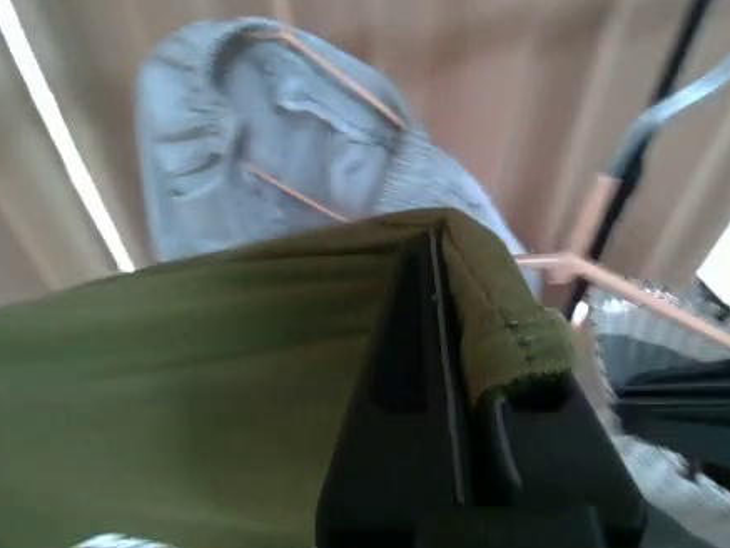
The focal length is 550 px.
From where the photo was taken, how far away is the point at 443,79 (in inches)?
26.74

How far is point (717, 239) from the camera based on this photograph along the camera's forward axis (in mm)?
1203

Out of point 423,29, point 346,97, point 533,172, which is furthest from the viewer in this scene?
point 533,172

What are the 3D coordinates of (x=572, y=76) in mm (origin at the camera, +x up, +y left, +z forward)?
(278, -290, 737)

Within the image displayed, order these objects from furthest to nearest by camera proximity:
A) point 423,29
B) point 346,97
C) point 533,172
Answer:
point 533,172, point 423,29, point 346,97

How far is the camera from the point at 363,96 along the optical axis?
14.39 inches

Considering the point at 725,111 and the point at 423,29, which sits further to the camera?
the point at 725,111

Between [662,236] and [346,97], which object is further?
[662,236]

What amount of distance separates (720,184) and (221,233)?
1.030 metres

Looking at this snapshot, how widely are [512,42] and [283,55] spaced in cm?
39.7

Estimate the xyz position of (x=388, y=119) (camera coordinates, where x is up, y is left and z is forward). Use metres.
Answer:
(0.103, -0.016, 0.360)

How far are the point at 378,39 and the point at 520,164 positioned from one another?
1.078 ft

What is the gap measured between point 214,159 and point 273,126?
6.7cm

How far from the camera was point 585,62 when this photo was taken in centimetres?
72.7

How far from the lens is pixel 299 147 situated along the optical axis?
0.435 metres

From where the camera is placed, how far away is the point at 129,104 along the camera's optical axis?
636 mm

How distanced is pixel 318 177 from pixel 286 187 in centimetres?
3.8

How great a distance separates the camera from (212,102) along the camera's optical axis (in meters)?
0.428

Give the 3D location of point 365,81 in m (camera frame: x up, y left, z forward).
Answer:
(0.130, 0.000, 0.363)

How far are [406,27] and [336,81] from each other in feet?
0.953

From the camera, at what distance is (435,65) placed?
662 mm

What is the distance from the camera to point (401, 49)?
2.074 feet
